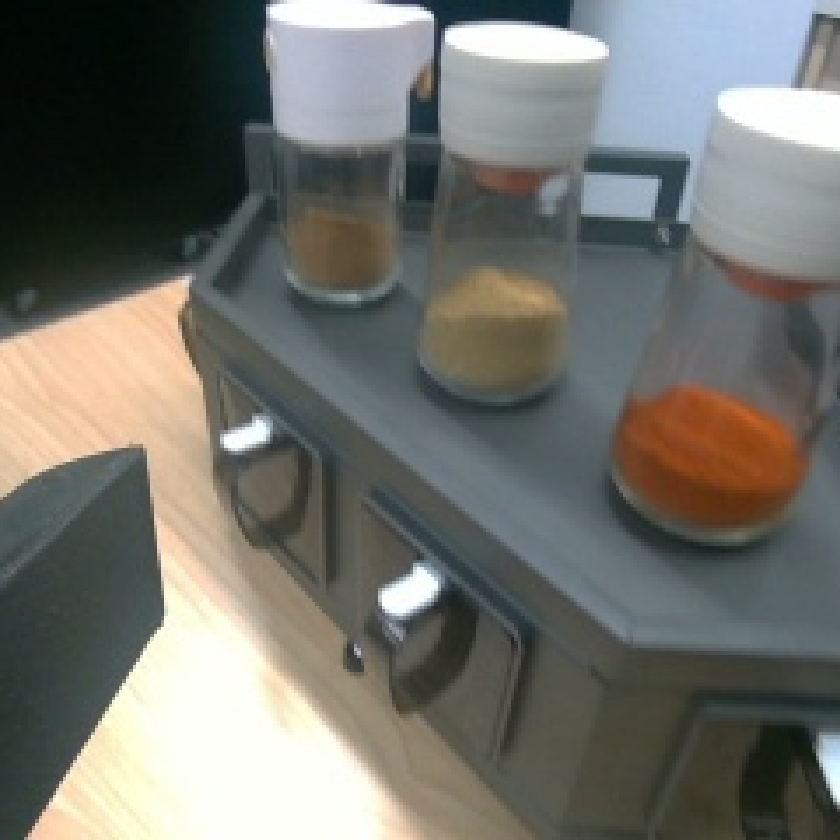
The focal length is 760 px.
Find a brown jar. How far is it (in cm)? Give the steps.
Pixel: (348, 148)
Endpoints: (274, 154), (404, 154)
Size in the image = 404 - 274 = 130 px
Actual size ≈ 5.9 cm
Depth = focal length × actual size / size in the image = 760 × 5.9 / 130 = 34.5 cm
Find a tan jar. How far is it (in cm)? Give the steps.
Pixel: (509, 218)
Endpoints: (435, 204), (580, 224)
Size in the image = √((580 - 435)² + (224 - 204)²) = 146 px
Actual size ≈ 5.7 cm
Depth = focal length × actual size / size in the image = 760 × 5.7 / 146 = 29.7 cm
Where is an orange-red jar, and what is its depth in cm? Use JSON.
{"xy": [768, 323], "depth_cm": 21.8}
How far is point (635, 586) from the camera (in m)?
0.249
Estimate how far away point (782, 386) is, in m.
0.228
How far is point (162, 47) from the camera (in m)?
1.538
